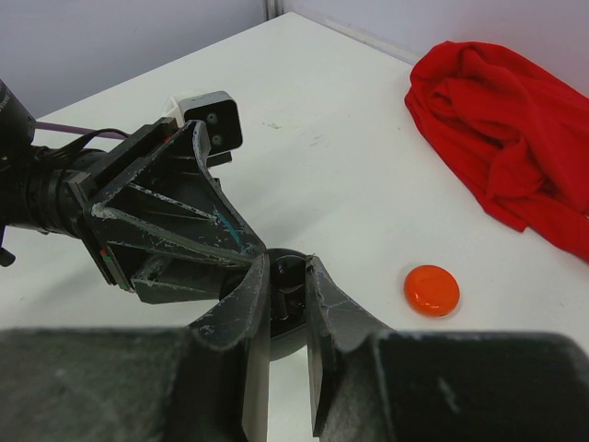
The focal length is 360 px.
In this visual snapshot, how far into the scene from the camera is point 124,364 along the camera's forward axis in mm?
32

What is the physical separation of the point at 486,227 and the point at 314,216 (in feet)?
0.606

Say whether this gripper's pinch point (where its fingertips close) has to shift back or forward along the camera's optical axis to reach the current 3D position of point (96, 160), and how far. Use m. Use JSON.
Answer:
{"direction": "forward", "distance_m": 0.061}

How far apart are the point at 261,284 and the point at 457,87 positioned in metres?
0.443

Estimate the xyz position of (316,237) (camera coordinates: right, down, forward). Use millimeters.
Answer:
(23, 16, 383)

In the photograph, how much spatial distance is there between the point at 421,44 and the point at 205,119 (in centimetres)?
44.2

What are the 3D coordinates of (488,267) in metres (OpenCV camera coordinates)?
(0.192, 0.045, 0.353)

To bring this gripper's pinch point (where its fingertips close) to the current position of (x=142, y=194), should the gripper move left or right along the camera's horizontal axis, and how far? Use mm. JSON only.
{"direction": "left", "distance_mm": 74}

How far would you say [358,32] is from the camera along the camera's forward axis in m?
0.634

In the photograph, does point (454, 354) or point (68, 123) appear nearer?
point (454, 354)

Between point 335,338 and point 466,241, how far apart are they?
0.350 meters

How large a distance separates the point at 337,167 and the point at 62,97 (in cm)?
47.8

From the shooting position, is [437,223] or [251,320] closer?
[251,320]

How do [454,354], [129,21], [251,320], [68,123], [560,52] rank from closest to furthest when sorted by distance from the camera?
[454,354]
[251,320]
[560,52]
[68,123]
[129,21]

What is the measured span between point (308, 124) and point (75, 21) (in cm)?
39.4

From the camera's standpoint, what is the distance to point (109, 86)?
62.4 centimetres

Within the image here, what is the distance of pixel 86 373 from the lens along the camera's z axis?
0.031 m

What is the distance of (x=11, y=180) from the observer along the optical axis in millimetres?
212

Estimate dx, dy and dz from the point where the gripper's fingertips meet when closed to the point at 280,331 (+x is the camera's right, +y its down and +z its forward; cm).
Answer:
(-0.4, 3.1, 0.6)

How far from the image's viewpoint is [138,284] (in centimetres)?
19.1

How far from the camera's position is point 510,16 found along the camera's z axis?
1.456 feet

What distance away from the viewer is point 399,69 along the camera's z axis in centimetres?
57.9

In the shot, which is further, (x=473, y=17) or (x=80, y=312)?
(x=473, y=17)

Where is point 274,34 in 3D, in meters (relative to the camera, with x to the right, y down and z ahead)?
(-0.037, -0.351, 0.668)

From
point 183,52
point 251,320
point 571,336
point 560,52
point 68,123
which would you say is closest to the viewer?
point 251,320

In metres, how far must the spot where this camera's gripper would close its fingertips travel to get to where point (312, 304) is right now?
0.053

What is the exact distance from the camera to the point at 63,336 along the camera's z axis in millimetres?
34
